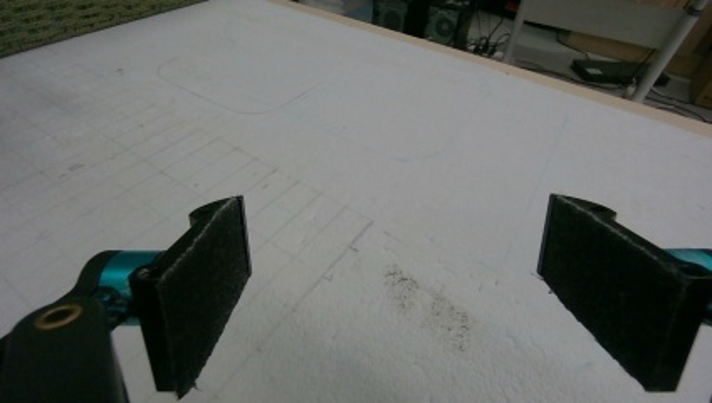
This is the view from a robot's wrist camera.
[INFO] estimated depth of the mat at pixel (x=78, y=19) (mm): 384
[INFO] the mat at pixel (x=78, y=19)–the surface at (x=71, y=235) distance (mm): 312
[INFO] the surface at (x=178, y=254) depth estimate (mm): 69
